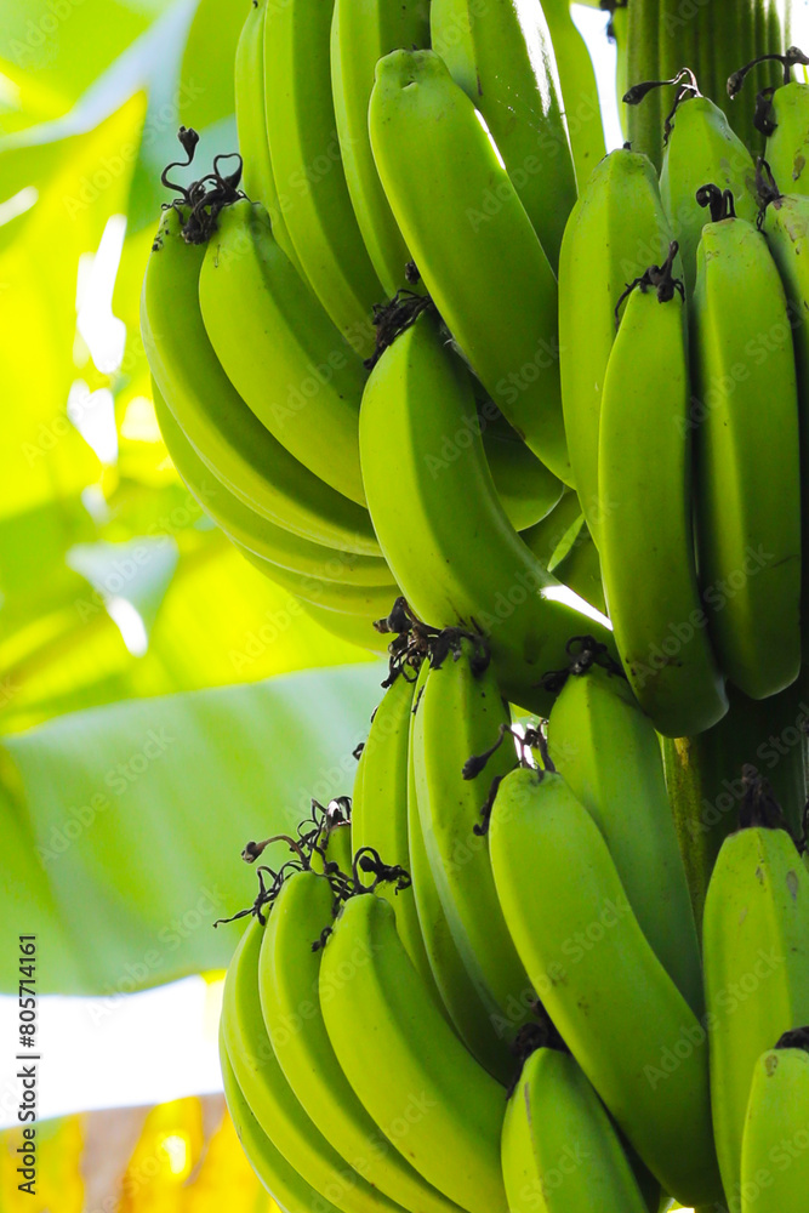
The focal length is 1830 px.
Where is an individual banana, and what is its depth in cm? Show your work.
Location: (656, 516)
Edge pixels: (642, 279), (671, 734)
Span in the image = sqrt((671 - 642)^2 + (734 - 279)^2) = 456 px
Actual span ≈ 14.5 cm
Distance = focal length * actual span / span in the image = 1830 * 14.5 / 456 = 58.2 cm
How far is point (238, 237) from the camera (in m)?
0.675
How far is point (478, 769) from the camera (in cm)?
58.9
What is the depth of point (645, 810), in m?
0.585
